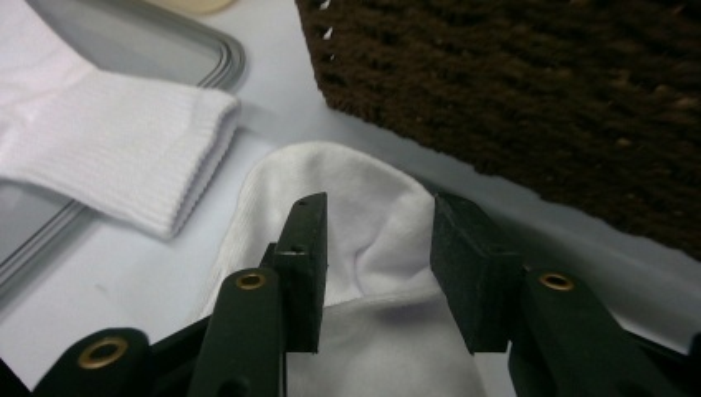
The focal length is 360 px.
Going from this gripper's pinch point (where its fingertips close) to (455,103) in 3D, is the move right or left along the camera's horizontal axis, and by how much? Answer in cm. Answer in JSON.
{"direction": "right", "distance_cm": 3.0}

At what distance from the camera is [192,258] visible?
0.142 m

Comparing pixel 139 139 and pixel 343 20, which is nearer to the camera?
pixel 343 20

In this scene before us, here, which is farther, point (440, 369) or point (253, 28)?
point (253, 28)

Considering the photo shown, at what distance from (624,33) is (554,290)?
2.57 inches

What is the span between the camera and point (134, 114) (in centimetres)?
16.9

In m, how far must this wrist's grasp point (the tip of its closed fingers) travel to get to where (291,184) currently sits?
0.038

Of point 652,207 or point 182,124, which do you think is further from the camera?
point 182,124

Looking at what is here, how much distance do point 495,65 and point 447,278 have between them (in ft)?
0.226

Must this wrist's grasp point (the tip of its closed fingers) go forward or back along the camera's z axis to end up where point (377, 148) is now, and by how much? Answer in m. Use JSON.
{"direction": "forward", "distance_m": 0.050}

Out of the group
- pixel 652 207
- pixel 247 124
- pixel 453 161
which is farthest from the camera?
pixel 247 124

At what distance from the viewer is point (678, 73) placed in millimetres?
85

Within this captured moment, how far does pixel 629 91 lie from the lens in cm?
9.5

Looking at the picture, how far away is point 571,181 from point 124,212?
174mm

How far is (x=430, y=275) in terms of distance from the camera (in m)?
0.109

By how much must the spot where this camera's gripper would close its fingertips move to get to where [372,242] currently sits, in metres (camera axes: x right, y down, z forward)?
(-0.001, 0.008, 0.009)

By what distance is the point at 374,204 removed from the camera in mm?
122

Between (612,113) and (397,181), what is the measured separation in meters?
0.065

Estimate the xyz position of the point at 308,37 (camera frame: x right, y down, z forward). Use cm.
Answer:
(-1.7, -6.6, 14.7)

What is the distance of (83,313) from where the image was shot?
13.3 centimetres

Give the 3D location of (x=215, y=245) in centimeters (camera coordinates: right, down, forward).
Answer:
(-5.3, 1.9, 14.2)

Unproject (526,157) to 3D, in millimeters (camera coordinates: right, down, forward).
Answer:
(65, -15, 131)

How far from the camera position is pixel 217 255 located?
13.5cm

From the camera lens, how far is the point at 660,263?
12.6cm

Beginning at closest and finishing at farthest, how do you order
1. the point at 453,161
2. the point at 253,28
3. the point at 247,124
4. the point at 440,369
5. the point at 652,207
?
the point at 440,369, the point at 652,207, the point at 453,161, the point at 247,124, the point at 253,28

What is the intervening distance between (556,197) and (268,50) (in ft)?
0.539

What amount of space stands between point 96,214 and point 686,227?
22.4cm
